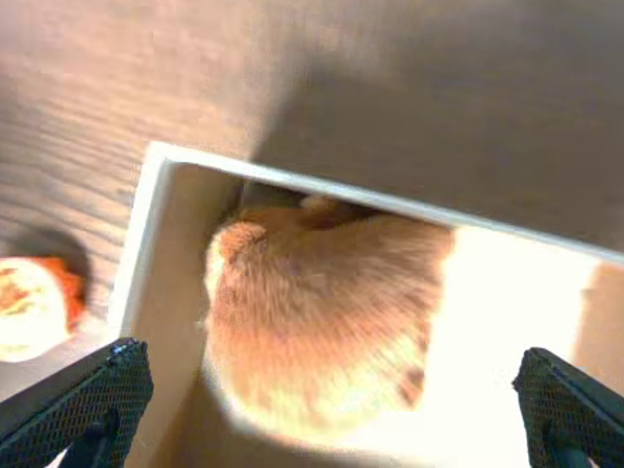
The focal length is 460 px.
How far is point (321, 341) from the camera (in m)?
0.156
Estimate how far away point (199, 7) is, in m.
0.245
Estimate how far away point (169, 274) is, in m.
0.168
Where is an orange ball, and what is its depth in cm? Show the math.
Position in the image: (17, 306)
Edge pixels: (22, 257), (22, 361)
Apparent size = 361 - 257 = 104 px
True size ≈ 5.2 cm
Distance = focal length * true size / apparent size = 460 * 5.2 / 104 = 23.0 cm
